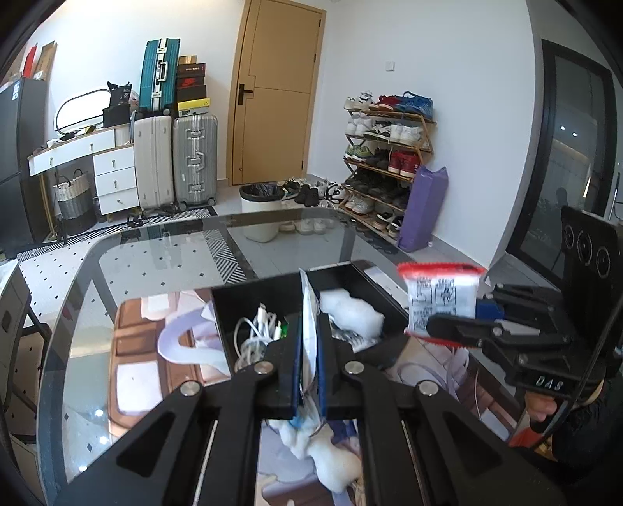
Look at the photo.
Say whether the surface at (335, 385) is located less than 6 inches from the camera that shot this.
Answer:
yes
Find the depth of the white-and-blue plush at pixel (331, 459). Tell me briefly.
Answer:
The white-and-blue plush at pixel (331, 459) sits about 5.5 inches away.
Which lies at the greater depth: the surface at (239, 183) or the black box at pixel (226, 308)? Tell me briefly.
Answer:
The surface at (239, 183).
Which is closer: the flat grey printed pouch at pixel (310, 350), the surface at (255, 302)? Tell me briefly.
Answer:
The flat grey printed pouch at pixel (310, 350), by the look of it.
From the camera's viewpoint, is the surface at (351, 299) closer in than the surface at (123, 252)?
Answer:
yes
